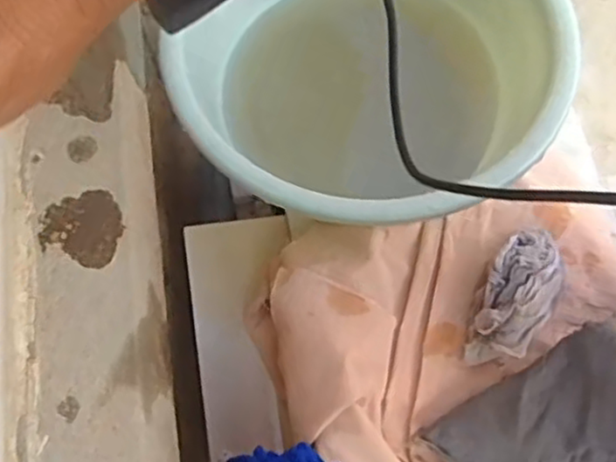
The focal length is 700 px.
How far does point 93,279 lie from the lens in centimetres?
33.4

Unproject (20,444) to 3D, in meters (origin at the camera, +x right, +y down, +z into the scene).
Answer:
(-0.127, 0.094, 0.308)

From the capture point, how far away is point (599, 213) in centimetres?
66.3

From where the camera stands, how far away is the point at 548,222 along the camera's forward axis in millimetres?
613

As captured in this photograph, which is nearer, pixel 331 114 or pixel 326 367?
pixel 326 367

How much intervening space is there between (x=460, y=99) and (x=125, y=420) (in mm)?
472

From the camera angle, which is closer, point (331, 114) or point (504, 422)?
point (504, 422)

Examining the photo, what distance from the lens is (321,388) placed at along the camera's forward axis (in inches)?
20.09

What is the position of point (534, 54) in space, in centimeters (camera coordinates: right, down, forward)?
(19.4, -15.2, 60.4)

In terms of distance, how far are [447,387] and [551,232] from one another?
16.7 centimetres

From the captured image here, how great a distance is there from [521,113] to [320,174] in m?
0.19

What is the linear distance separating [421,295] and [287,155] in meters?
0.18

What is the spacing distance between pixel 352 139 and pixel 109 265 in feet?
1.18

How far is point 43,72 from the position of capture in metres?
0.27

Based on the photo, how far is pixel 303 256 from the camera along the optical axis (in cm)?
56.7

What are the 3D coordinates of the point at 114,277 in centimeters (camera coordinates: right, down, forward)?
(-9.3, 2.2, 33.5)

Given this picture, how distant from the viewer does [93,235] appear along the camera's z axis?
342 mm

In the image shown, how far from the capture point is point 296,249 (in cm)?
57.4

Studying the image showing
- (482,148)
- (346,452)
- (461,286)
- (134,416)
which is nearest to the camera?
(134,416)

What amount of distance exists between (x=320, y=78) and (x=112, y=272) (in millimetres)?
351

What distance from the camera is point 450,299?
23.06 inches

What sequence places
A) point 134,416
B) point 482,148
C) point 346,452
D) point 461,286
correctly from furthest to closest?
point 482,148, point 461,286, point 346,452, point 134,416
